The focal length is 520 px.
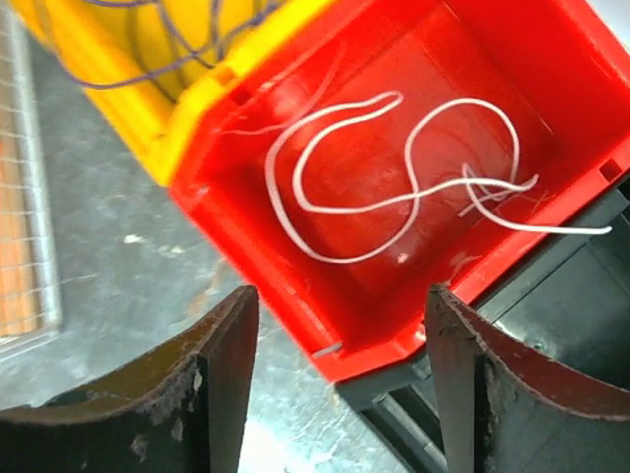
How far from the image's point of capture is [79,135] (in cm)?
28.1

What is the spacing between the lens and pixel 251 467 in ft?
0.911

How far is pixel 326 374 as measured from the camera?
0.238 m

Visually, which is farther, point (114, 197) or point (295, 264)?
point (114, 197)

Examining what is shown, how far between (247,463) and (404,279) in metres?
0.129

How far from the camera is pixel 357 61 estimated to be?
9.85 inches

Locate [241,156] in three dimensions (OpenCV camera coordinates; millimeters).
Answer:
(-35, -38, 246)

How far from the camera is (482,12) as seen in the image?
237mm

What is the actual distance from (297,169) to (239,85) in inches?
3.04

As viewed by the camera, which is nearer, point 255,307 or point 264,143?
point 255,307

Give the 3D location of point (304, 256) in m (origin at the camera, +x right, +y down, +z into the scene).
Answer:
(-0.005, 0.010, 0.256)

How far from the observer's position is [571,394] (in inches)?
2.79

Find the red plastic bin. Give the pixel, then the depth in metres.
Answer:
[548,66], 0.221 metres

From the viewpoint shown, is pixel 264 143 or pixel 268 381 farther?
pixel 268 381

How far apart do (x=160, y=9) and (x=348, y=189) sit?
13.5 cm

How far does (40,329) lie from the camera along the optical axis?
270mm

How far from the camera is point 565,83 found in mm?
218

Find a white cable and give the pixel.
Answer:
[419,186]

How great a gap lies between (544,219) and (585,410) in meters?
0.139
